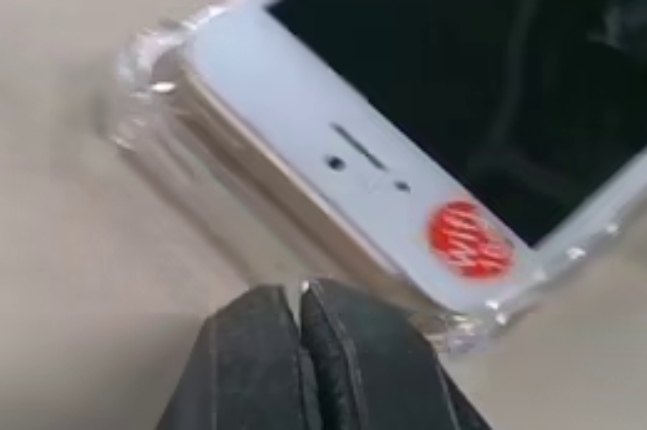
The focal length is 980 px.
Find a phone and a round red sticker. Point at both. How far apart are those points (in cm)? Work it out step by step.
Phone: at (416, 93), depth ≈ 12.6 cm
Round red sticker: at (466, 237), depth ≈ 11.8 cm
Difference across the image ≈ 1.9 cm
Depth difference = 12.6 - 11.8 = 0.8 cm
Straight-line distance = sqrt(difference across the image^2 + depth difference^2) = sqrt(1.9^2 + 0.8^2) = 2.1 cm
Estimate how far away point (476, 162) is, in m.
0.12
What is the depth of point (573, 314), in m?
0.12
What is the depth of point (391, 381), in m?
0.07
